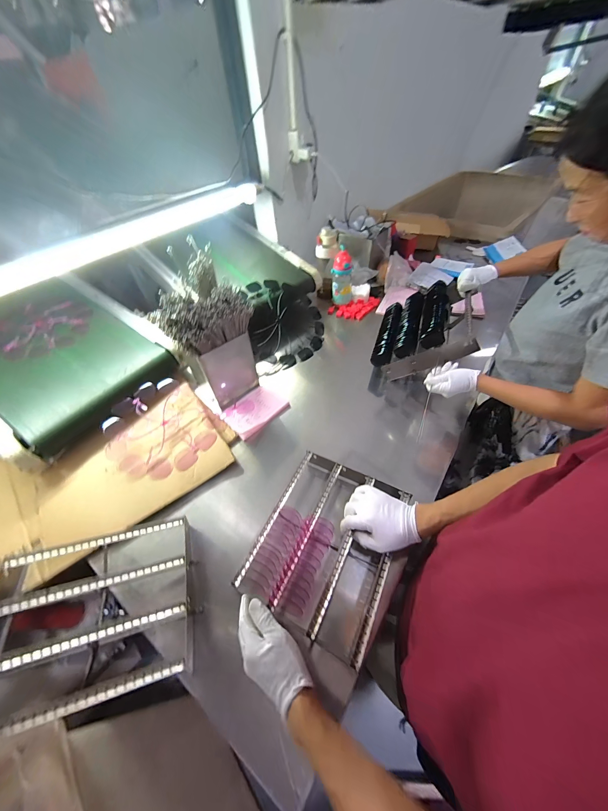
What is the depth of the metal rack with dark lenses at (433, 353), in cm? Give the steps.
Endpoints: (381, 372), (474, 291)
Real span ≈ 38.0 cm
Span in the image = √((474 - 381)² + (372 - 291)²) = 123 px
Focal length ≈ 280 px
Depth = focal length · real span / span in the image = 280 · 38.0 / 123 = 86.5 cm
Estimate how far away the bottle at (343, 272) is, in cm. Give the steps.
Endpoints: (341, 245), (340, 306)
Real span ≈ 23.8 cm
Span in the image = √((341 - 340)² + (306 - 245)²) = 61 px
Depth = focal length · real span / span in the image = 280 · 23.8 / 61 = 109.2 cm
